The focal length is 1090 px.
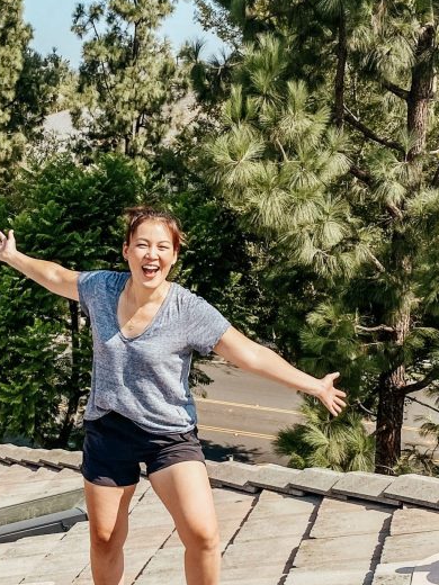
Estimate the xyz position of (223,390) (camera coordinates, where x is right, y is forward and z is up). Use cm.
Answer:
(10, 2949, -266)

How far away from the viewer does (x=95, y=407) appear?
4379 mm

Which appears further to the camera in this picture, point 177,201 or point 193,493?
point 177,201

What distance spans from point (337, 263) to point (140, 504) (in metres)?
6.54

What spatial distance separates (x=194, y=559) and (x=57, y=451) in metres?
6.04

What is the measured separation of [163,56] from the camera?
27446 millimetres

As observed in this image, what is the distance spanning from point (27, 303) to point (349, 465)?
693cm

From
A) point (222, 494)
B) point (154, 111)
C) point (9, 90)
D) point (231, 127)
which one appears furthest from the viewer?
point (9, 90)

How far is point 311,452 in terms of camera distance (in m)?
13.9

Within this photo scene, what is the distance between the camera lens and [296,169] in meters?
12.6

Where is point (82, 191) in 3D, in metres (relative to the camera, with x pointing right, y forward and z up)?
(-2.34, 18.57, 1.72)

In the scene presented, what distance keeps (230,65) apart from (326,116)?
287 centimetres

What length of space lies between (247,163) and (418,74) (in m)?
2.86

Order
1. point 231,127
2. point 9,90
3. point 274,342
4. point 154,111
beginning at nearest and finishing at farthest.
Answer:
1. point 231,127
2. point 274,342
3. point 154,111
4. point 9,90

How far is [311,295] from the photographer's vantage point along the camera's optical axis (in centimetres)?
1516

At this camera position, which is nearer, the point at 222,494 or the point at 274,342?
the point at 222,494

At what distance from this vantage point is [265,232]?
1323cm

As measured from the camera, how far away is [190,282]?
1831 cm

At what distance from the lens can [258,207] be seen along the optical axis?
12.5 m

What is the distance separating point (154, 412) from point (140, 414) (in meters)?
0.06

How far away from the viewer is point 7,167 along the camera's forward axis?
35714 millimetres

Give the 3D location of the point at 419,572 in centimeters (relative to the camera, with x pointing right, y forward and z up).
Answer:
(90, 498, -126)
